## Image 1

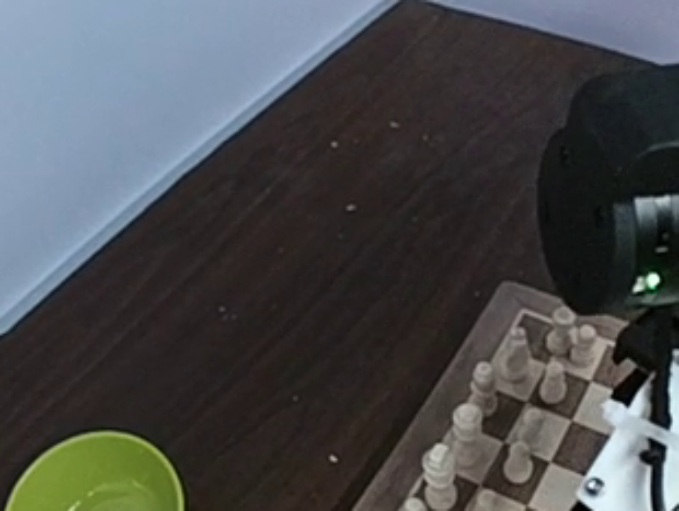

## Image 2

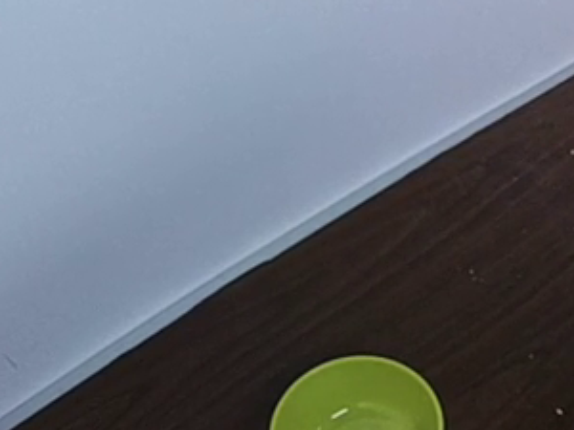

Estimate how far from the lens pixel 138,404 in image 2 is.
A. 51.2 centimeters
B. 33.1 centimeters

A. 51.2 centimeters

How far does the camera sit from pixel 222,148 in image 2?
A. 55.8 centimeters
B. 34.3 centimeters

A. 55.8 centimeters

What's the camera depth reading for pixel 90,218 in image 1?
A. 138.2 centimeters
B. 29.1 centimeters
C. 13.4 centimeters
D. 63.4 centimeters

D. 63.4 centimeters

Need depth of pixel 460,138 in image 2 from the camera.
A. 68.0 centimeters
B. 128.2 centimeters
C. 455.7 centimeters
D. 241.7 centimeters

A. 68.0 centimeters

